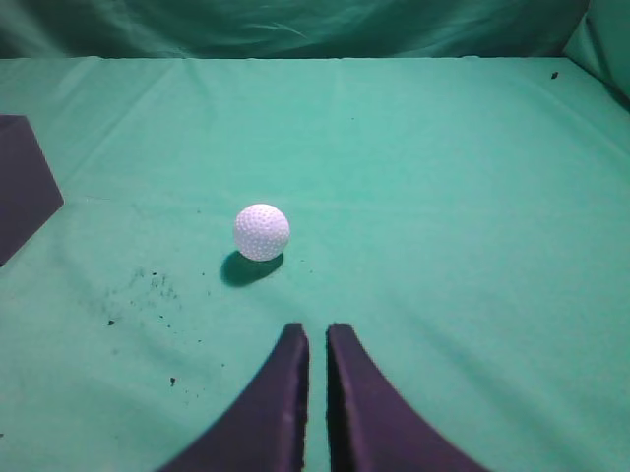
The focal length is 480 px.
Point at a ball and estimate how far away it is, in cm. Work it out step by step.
Position in the image: (262, 232)
Opposite edges: (261, 204), (261, 262)
Apparent size = 262 - 204 = 58 px
Actual size: about 4.0 cm
Distance from the camera = focal length * actual size / apparent size = 480 * 4.0 / 58 = 33.1 cm
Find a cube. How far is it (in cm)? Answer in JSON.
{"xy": [22, 182], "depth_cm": 36.3}
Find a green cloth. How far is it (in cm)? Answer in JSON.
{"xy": [443, 198], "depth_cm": 39.2}
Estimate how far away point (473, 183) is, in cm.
40.9
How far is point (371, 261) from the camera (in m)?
0.336
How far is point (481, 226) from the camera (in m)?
0.362
